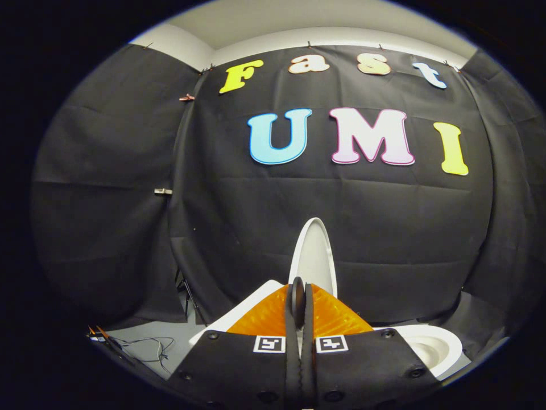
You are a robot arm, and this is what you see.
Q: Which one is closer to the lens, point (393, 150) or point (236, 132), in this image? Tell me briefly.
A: Point (393, 150) is closer.
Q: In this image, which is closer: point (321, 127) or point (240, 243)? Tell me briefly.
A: Looks like point (321, 127).
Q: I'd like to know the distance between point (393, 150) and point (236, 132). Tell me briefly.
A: Around 73.1 cm, point to point.
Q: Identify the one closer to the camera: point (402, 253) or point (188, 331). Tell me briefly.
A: It looks like point (402, 253) is nearer.
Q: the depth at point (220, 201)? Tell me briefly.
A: About 87.5 cm.
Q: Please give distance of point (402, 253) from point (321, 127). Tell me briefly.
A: My estimate is 67.3 cm.
